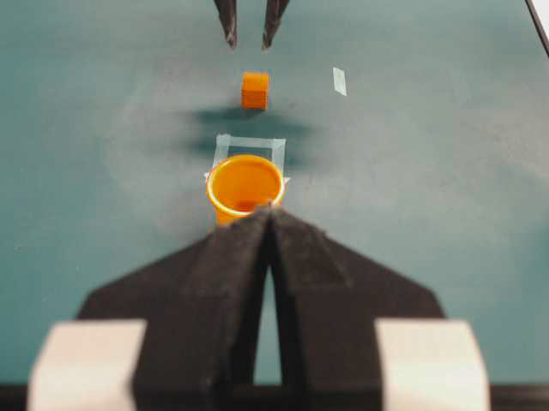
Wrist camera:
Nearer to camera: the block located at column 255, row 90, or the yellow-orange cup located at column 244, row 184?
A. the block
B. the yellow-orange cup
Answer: B
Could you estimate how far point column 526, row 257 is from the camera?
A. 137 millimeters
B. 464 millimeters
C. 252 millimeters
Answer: B
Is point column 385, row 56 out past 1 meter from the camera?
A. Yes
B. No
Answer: B
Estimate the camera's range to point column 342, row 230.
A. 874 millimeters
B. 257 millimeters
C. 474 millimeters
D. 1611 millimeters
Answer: C
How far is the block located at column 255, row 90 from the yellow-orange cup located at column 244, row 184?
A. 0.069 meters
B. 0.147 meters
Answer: B
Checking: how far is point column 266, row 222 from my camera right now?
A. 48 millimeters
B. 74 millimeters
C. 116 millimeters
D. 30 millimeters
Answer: C
